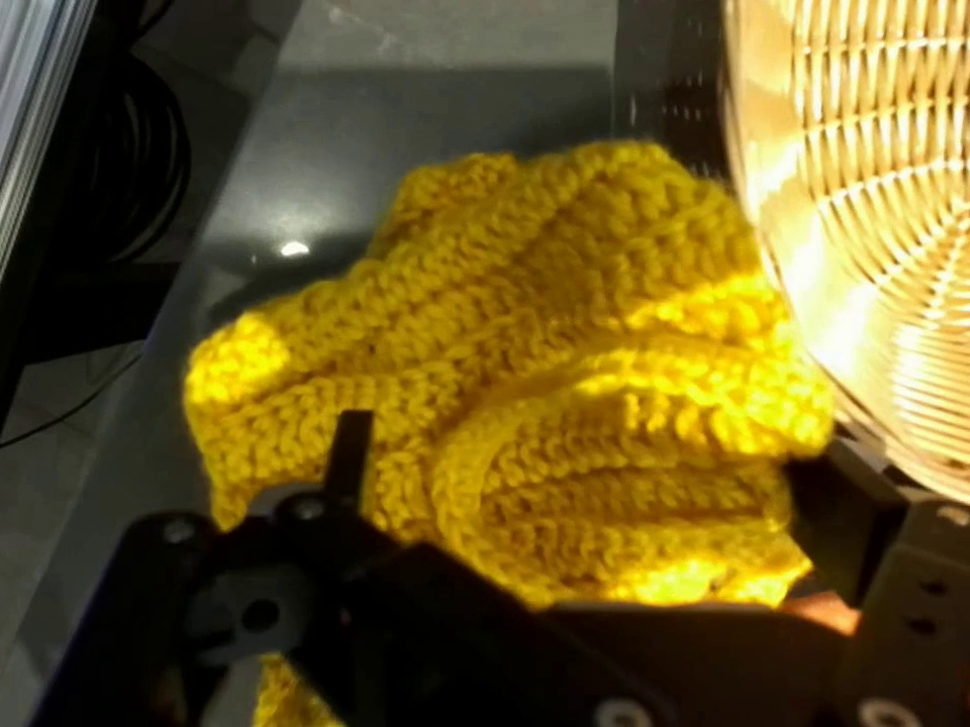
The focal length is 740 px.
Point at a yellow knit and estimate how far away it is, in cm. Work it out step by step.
Location: (553, 331)
Endpoints: (187, 377), (816, 372)
Apparent size = √((816 − 187)² + (377 − 372)²) = 629 px
Actual size ≈ 14.3 cm
Distance from the camera = focal length × actual size ÷ apparent size = 740 × 14.3 ÷ 629 = 16.8 cm
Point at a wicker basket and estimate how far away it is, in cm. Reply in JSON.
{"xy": [903, 109], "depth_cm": 20.5}
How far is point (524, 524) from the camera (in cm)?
15.8
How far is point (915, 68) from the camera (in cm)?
20.3
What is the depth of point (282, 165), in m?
0.229
